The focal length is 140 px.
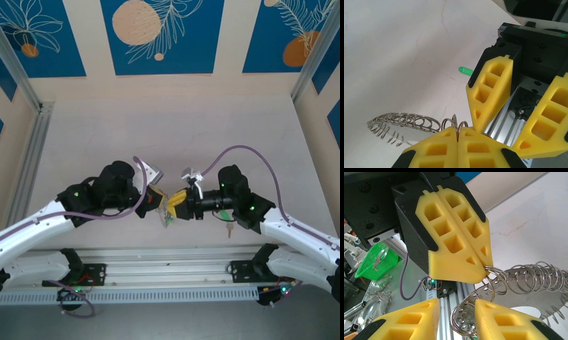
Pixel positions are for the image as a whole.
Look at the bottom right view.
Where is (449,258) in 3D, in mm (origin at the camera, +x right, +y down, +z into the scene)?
(-3, 1, 78)

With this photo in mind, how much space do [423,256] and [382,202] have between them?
4.7cm

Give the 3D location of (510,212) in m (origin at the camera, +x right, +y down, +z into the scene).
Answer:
(0.202, -0.161, 0.504)

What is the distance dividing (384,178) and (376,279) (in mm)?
844

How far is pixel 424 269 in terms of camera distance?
0.330ft

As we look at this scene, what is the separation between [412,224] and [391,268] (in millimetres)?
786

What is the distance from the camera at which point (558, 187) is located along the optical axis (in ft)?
1.463

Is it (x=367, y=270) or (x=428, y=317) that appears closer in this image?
(x=428, y=317)

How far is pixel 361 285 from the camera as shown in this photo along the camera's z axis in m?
3.462

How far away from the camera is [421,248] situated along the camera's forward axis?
81 mm

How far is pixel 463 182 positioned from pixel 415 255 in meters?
0.063

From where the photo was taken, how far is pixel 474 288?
0.353m

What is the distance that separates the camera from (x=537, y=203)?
0.452 meters

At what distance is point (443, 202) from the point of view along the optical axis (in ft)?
0.288

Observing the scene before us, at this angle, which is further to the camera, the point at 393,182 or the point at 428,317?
the point at 393,182

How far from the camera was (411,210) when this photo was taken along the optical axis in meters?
0.077

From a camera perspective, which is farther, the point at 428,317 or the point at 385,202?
the point at 385,202
